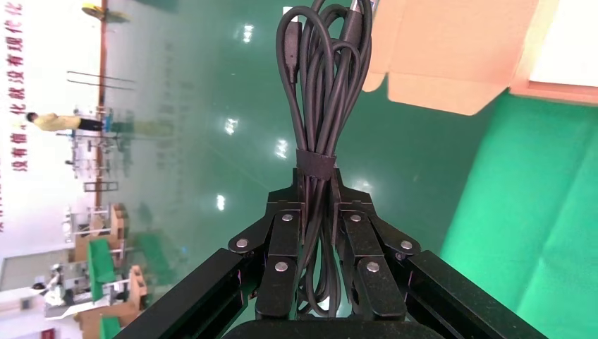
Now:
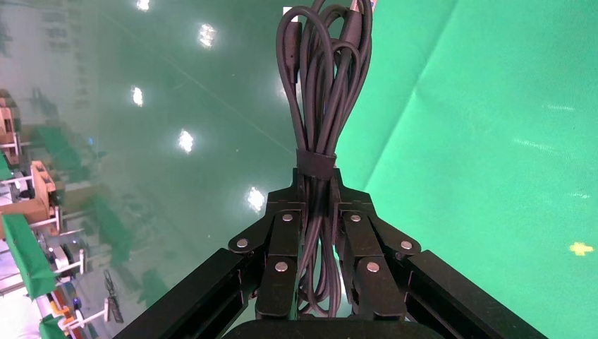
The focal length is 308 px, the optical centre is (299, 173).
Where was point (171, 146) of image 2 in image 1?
hidden
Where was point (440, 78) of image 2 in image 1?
[566, 244]
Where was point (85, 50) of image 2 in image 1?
[211, 192]
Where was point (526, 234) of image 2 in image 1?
out of view
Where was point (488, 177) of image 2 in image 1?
out of view
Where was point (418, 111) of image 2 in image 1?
[548, 274]
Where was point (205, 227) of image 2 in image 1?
out of view
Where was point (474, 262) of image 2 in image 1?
out of view
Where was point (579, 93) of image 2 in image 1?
out of view
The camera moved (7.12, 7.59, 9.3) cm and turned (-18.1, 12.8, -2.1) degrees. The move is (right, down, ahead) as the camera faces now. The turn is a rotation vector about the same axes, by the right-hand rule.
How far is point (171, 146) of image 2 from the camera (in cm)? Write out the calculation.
Match in image 1: hidden, so can't triangulate
Depth by eye ~ 72.5 cm
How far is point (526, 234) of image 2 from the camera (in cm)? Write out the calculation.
Match in image 1: out of view, so can't triangulate
Depth by eye ~ 33.5 cm
